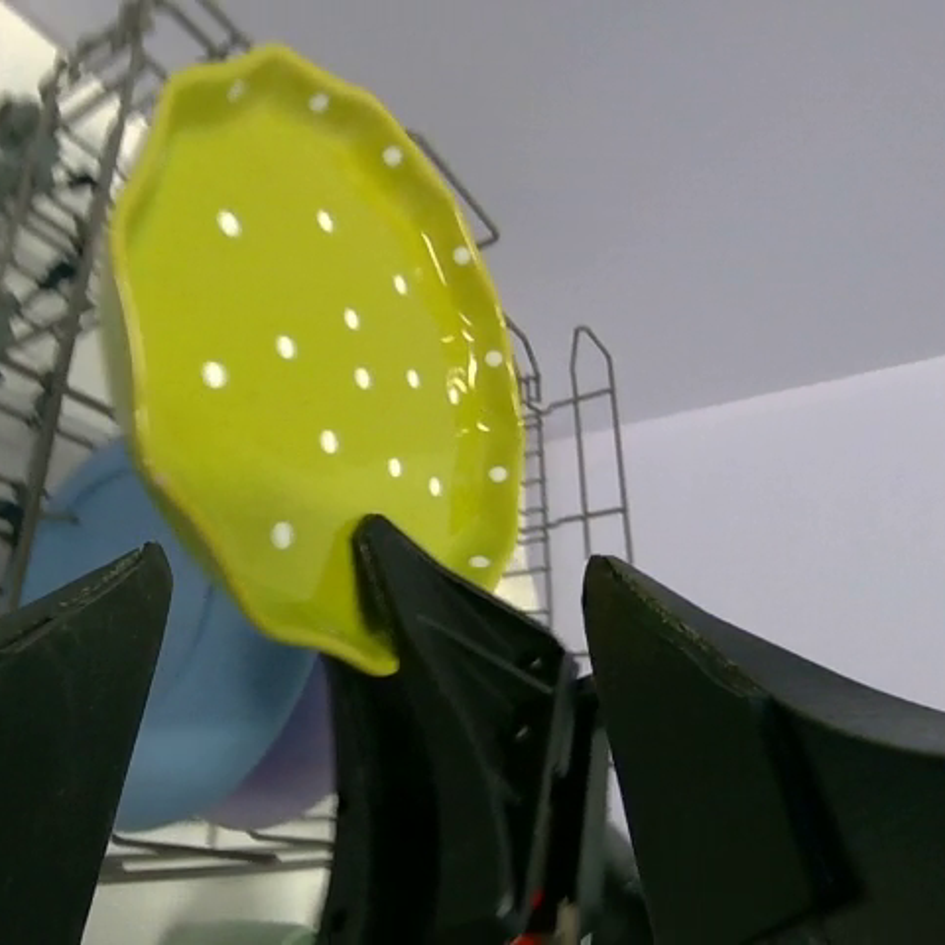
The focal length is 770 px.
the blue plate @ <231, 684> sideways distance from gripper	Left 6 cm
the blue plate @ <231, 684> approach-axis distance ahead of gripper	5 cm
